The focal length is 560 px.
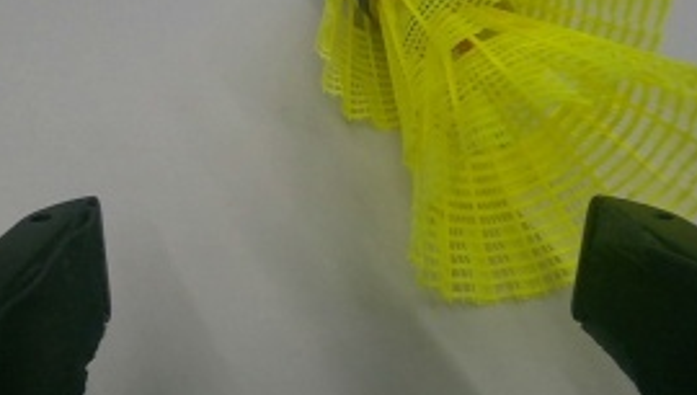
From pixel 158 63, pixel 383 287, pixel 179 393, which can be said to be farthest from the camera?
pixel 158 63

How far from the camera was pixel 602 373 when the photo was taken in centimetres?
12.7

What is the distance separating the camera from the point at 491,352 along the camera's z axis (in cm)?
12.4

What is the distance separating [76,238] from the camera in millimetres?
75

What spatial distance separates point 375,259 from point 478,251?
0.076 feet

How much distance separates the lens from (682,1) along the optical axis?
8.53 inches

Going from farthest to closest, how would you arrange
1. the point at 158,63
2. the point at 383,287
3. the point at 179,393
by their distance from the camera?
1. the point at 158,63
2. the point at 383,287
3. the point at 179,393

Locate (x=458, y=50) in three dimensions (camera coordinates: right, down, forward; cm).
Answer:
(2.2, -3.0, 11.7)

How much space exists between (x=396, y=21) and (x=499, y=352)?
0.077 m

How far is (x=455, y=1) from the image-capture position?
0.389 ft

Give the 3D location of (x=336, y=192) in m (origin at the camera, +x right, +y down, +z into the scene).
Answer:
(-0.003, -0.001, 0.140)

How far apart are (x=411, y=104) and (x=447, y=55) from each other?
14 mm

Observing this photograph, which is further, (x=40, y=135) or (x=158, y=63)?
(x=158, y=63)

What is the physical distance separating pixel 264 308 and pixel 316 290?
0.012 metres

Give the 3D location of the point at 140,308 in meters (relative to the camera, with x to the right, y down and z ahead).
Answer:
(-0.044, 0.023, 0.114)

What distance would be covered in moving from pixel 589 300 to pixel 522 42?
0.052 metres

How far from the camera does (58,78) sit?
0.470 ft

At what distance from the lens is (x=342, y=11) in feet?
0.466

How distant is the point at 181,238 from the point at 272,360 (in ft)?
0.112

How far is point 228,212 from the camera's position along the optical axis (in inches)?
5.15

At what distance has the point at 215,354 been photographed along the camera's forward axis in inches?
4.41

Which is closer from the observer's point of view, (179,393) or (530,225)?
(179,393)
